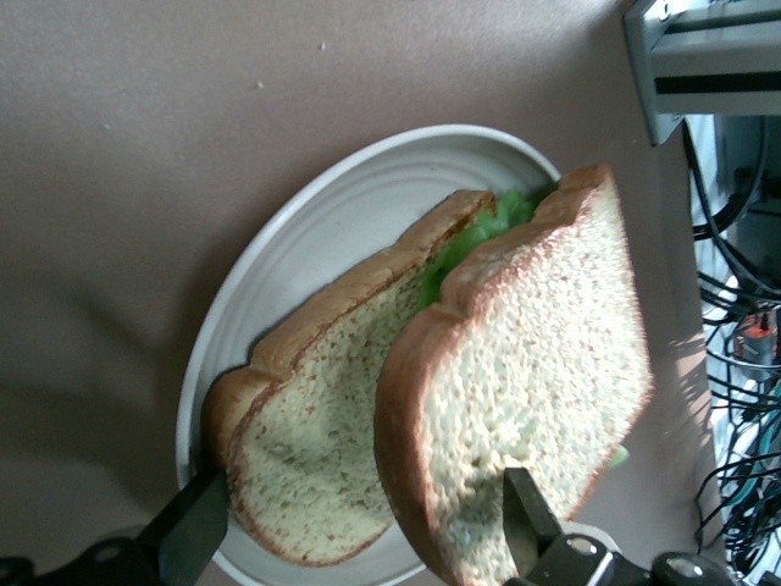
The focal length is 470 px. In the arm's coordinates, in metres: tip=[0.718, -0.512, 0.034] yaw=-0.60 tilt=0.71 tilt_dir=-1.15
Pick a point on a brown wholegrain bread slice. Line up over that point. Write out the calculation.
Brown wholegrain bread slice: pixel (521, 371)
Spot straight below the gripper: (365, 477)
Error right in the picture ≈ 0.054 m
Error up in the picture ≈ 0.032 m
Picture right, in the arm's axes = (cos(yaw), sin(yaw)) = (cos(-0.60), sin(-0.60)) = (0.825, -0.565)
Picture up, in the arm's axes = (-sin(yaw), cos(yaw)) = (0.565, 0.825)
Move = error right * picture right + error up * picture up = 0.054 * (0.825, -0.565) + 0.032 * (0.565, 0.825) = (0.063, -0.004) m
New position = tip + move = (0.718, -0.512) + (0.063, -0.004) = (0.781, -0.516) m
Distance to move = sqrt(0.063^2 + (-0.004)^2) = 0.063 m
Lined up already (within 0.02 m)? 0.063 >= 0.02, so no
